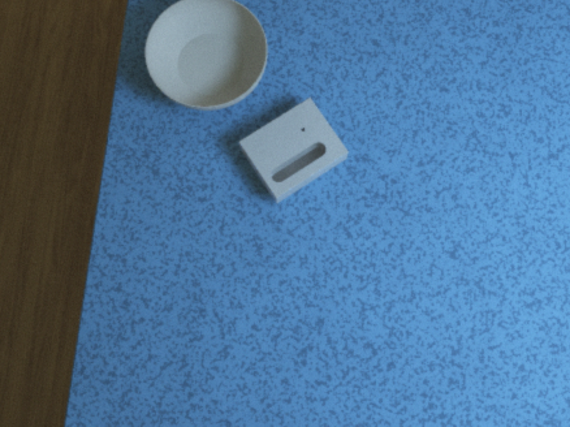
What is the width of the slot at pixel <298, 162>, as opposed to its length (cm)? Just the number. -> 1.5
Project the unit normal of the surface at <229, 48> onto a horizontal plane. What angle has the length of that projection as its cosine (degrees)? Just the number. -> 89
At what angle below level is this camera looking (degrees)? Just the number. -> 80
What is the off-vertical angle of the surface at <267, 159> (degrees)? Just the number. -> 90
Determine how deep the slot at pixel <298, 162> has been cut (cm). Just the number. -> 1.9
